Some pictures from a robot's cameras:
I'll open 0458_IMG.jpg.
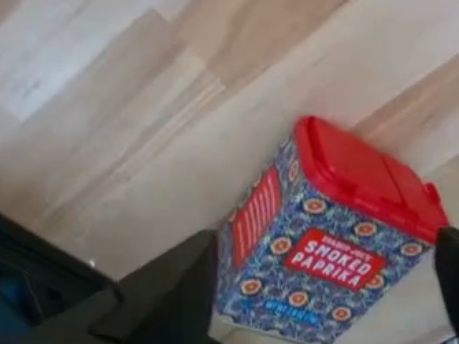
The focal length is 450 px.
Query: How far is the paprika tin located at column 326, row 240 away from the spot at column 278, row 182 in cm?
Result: They're about 2.8 centimetres apart.
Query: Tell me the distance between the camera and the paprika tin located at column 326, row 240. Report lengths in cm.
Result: Roughly 15.9 centimetres.
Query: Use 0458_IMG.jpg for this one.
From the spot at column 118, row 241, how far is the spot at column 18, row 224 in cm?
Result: About 4.3 centimetres, straight-line.
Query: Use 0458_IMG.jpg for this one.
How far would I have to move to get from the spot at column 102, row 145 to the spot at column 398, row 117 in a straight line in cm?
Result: 12.3 centimetres
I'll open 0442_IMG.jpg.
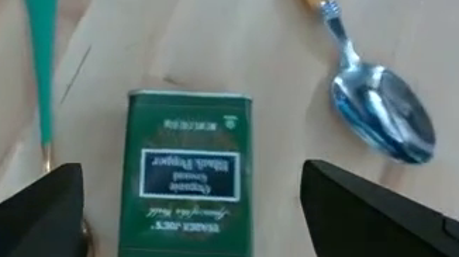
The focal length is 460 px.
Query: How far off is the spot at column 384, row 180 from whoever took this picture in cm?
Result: Approximately 24.8 centimetres.
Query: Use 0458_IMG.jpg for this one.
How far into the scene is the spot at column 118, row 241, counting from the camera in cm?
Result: It's about 21.7 centimetres away.
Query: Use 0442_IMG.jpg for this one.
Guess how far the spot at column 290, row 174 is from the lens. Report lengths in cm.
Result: Roughly 24.1 centimetres from the viewpoint.
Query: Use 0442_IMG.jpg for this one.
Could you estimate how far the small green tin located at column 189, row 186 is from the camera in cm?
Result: I'd say 20.0 centimetres.
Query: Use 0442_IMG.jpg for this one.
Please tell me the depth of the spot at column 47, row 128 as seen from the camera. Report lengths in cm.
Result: Maybe 22.3 centimetres.
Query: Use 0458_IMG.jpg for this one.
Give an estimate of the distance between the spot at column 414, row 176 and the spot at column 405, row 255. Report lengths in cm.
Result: Looks like 3.8 centimetres.
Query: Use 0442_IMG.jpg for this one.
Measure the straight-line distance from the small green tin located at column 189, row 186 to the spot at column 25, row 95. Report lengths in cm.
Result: I'd say 10.3 centimetres.
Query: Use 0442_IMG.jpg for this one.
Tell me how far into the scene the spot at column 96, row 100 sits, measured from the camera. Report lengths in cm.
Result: Maybe 23.4 centimetres.
